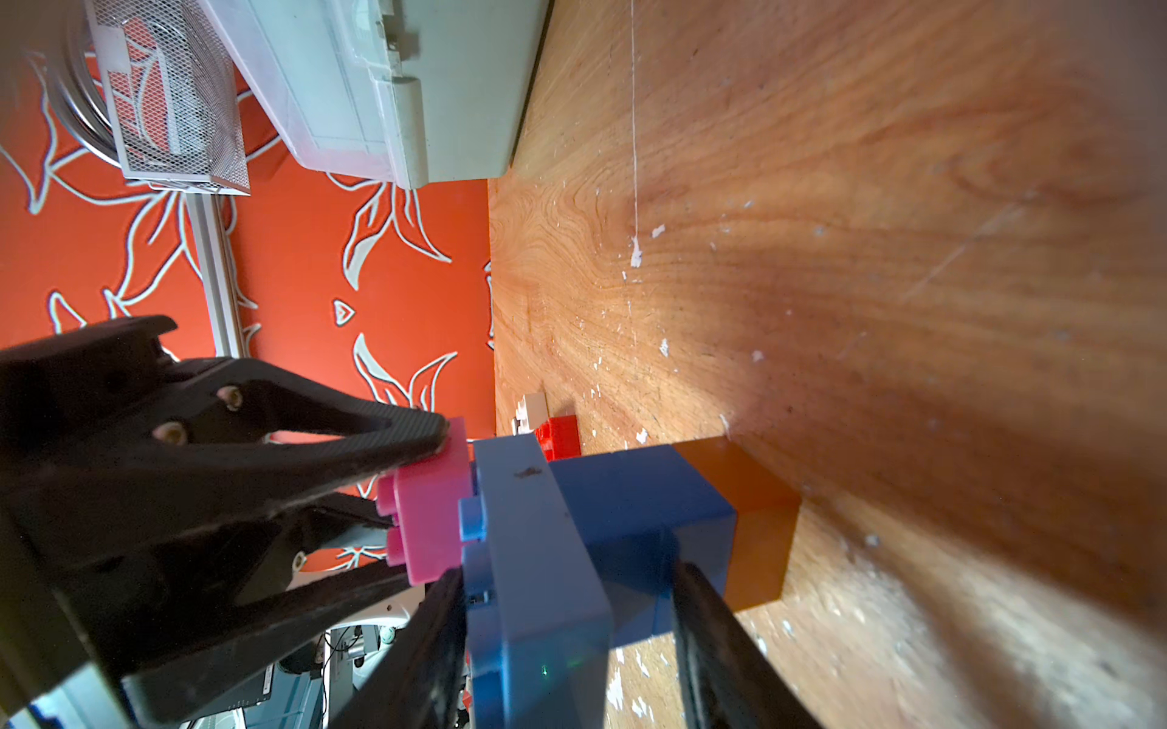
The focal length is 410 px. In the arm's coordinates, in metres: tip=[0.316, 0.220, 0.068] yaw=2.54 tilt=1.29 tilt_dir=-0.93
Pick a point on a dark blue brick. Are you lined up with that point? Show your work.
Dark blue brick: at (631, 504)
Going straight down, the gripper lands at: (630, 576)
Offset right in the image: about -0.002 m
Offset up in the image: about 0.016 m
Image right, in the arm's axes = (cos(yaw), sin(yaw)) = (cos(2.54), sin(2.54)) = (-0.824, 0.566)
Image up, in the arm's axes = (-sin(yaw), cos(yaw)) = (-0.566, -0.824)
Move = offset right * image right + offset up * image up = -0.002 * (-0.824, 0.566) + 0.016 * (-0.566, -0.824) = (-0.007, -0.014) m
Goal = tip + move = (0.316, 0.220) + (-0.007, -0.014) = (0.309, 0.206) m
Distance to move = sqrt((-0.007)^2 + (-0.014)^2) = 0.016 m
Lined up (within 0.02 m)? 0.016 < 0.02, so yes
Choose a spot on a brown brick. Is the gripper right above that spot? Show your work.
Brown brick: at (758, 523)
Going straight down, the gripper lands at: (630, 576)
Offset right in the image: about 0.007 m
Offset up in the image: about 0.011 m
Image right, in the arm's axes = (cos(yaw), sin(yaw)) = (cos(2.54), sin(2.54)) = (-0.824, 0.566)
Image up, in the arm's axes = (-sin(yaw), cos(yaw)) = (-0.566, -0.824)
Move = offset right * image right + offset up * image up = 0.007 * (-0.824, 0.566) + 0.011 * (-0.566, -0.824) = (-0.012, -0.005) m
Goal = tip + move = (0.316, 0.220) + (-0.012, -0.005) = (0.304, 0.215) m
Distance to move = sqrt((-0.012)^2 + (-0.005)^2) = 0.013 m
Lined up (within 0.02 m)? 0.013 < 0.02, so yes
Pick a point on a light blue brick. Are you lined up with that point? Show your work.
Light blue brick: at (537, 568)
Going straight down, the gripper lands at: (630, 576)
Offset right in the image: about 0.014 m (measured in the arm's xy plane; from this camera angle, the point appears left of the landing spot)
Offset up in the image: about 0.015 m
Image right, in the arm's axes = (cos(yaw), sin(yaw)) = (cos(2.54), sin(2.54)) = (-0.824, 0.566)
Image up, in the arm's axes = (-sin(yaw), cos(yaw)) = (-0.566, -0.824)
Move = offset right * image right + offset up * image up = 0.014 * (-0.824, 0.566) + 0.015 * (-0.566, -0.824) = (-0.020, -0.004) m
Goal = tip + move = (0.316, 0.220) + (-0.020, -0.004) = (0.296, 0.216) m
Distance to move = sqrt((-0.020)^2 + (-0.004)^2) = 0.02040 m
Lined up (within 0.02 m)? 0.02040 >= 0.02, so no
